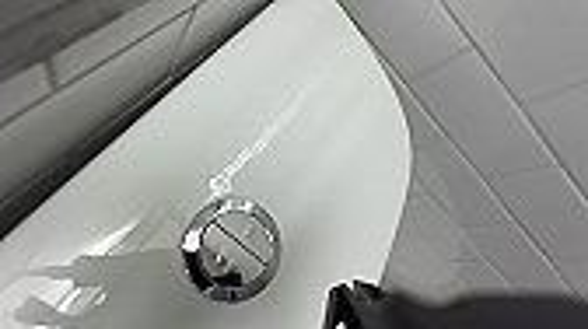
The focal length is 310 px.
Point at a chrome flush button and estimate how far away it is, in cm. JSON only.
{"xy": [232, 236], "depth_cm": 19.5}
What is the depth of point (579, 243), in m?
0.370
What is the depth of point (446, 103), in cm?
34.9
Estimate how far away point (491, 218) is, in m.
0.417
